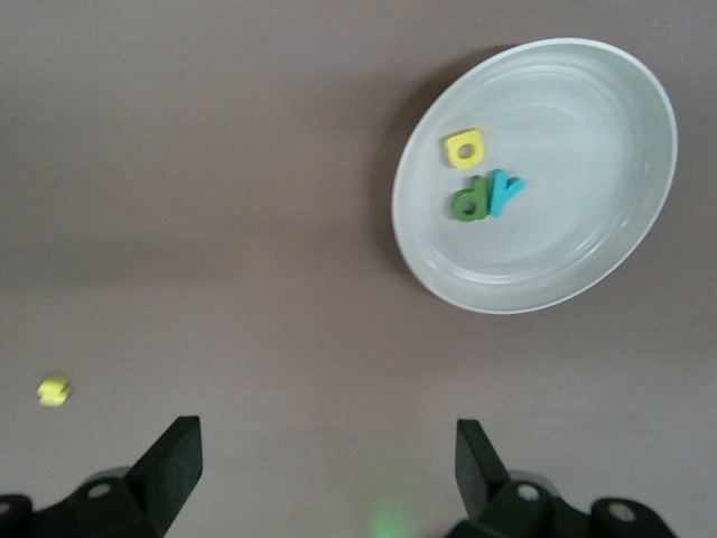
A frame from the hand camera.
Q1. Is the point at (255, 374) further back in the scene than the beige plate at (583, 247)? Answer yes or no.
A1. Yes

